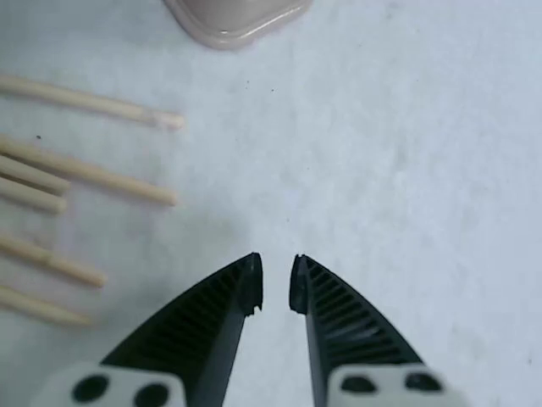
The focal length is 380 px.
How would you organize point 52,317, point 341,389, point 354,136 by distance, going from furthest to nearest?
point 354,136, point 52,317, point 341,389

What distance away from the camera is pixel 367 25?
0.249m

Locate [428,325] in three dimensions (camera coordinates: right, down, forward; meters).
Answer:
(0.093, 0.075, 0.238)

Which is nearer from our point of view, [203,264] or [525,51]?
[203,264]

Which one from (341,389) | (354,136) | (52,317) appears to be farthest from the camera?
(354,136)

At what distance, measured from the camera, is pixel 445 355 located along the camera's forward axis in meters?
0.240

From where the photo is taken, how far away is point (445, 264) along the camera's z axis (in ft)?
0.814

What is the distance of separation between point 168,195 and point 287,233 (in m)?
0.068

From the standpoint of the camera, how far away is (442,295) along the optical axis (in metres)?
0.244

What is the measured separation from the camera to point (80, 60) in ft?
0.633

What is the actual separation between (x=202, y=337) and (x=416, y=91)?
228mm

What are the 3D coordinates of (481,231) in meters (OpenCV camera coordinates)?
(0.138, 0.019, 0.261)

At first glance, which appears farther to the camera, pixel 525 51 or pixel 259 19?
pixel 525 51

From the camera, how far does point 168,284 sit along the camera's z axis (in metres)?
0.195

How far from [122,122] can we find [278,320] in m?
0.133

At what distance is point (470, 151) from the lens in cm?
26.8

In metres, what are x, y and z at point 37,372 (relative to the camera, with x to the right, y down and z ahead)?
(-0.111, 0.077, 0.175)

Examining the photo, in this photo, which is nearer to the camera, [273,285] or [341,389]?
[341,389]

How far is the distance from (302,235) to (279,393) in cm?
8.6

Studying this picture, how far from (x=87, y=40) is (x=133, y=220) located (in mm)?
94

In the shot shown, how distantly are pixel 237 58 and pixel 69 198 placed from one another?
0.115 metres

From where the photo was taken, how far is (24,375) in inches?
6.80

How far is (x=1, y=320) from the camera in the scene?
6.83 inches
